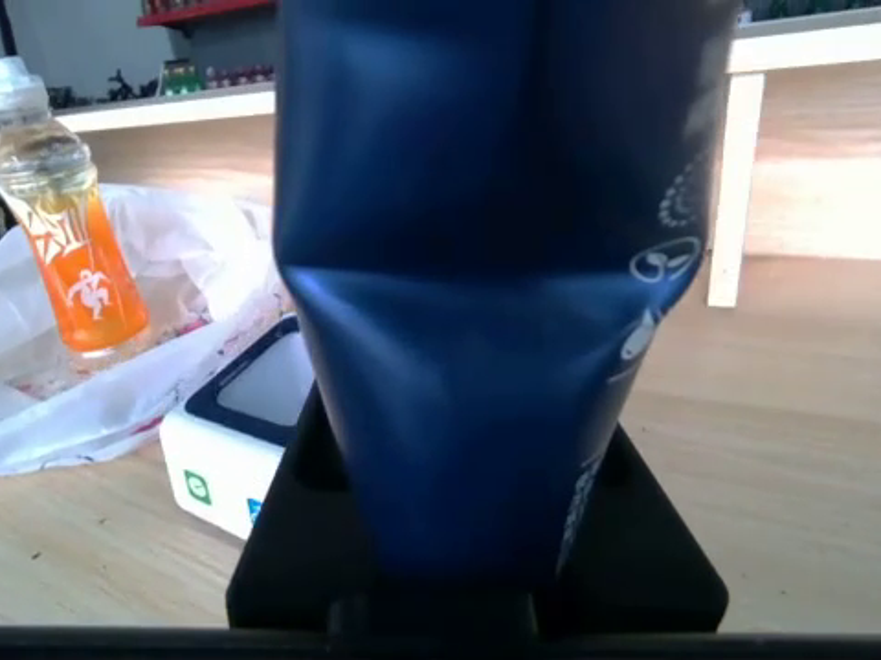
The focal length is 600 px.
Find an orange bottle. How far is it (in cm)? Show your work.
Position in the image: (43, 171)
Edge pixels: (21, 224), (98, 191)
Size in the image = √((98 − 21)² + (224 − 191)²) = 84 px
Physical size ≈ 6.0 cm
Depth = focal length × physical size ÷ size in the image = 600 × 6.0 ÷ 84 = 42.9 cm
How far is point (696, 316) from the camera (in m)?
0.436
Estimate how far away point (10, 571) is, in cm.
30.7
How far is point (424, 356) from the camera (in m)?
0.051
